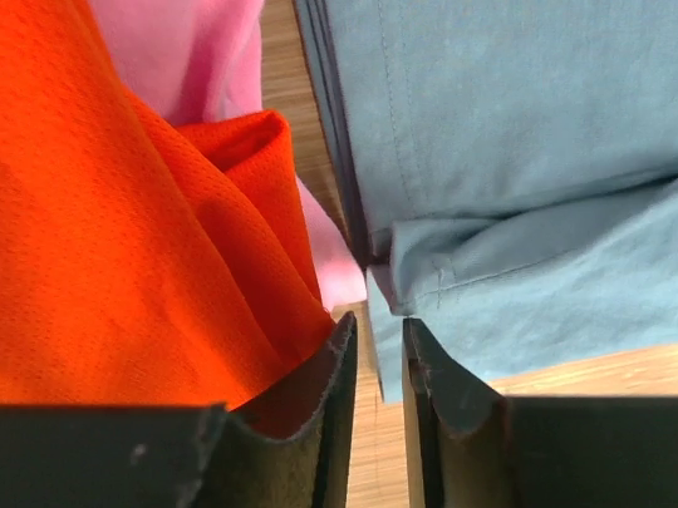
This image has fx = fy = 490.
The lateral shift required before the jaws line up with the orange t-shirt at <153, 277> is 3.8 centimeters to the left.
